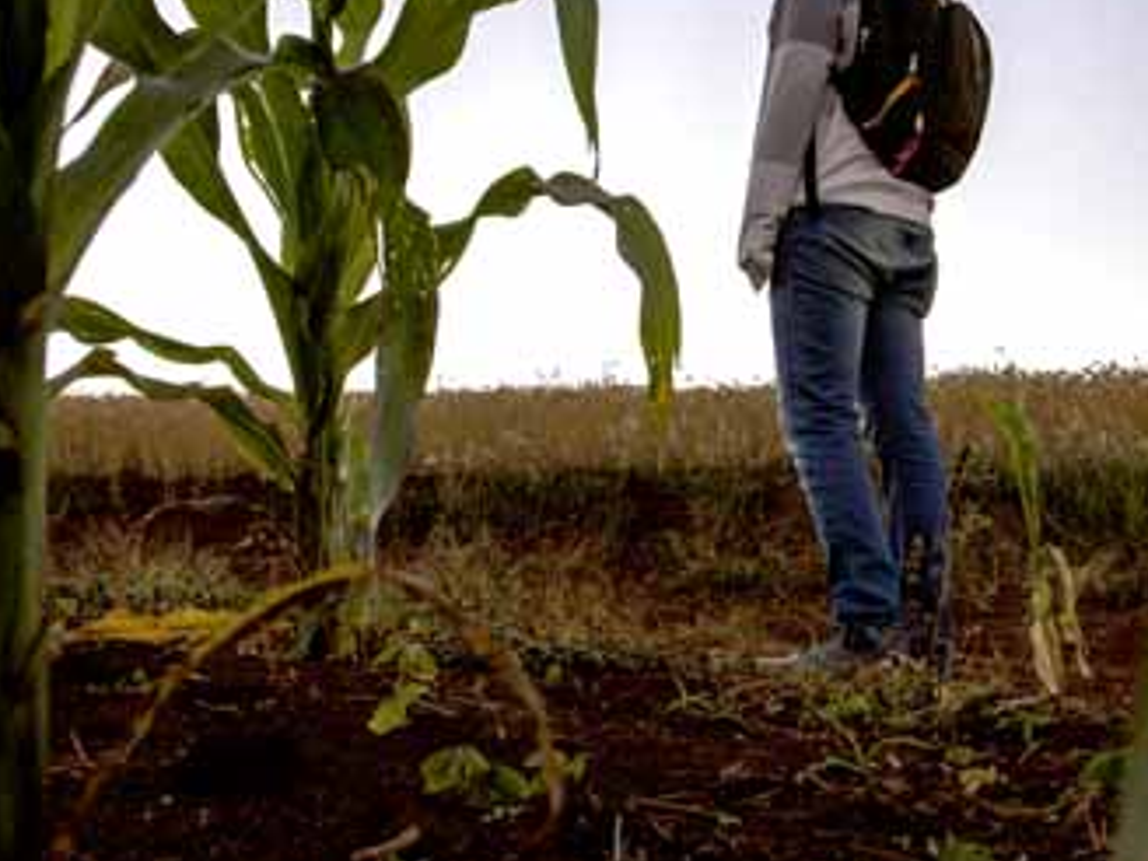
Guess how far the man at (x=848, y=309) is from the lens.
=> about 395.5 centimeters
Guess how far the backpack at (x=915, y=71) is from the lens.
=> about 405.9 centimeters
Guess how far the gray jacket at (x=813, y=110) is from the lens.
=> about 395.5 centimeters
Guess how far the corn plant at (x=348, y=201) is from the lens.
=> about 261.2 centimeters
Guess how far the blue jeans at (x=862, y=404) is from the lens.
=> about 421.5 centimeters
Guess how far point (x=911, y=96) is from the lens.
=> about 403.8 centimeters
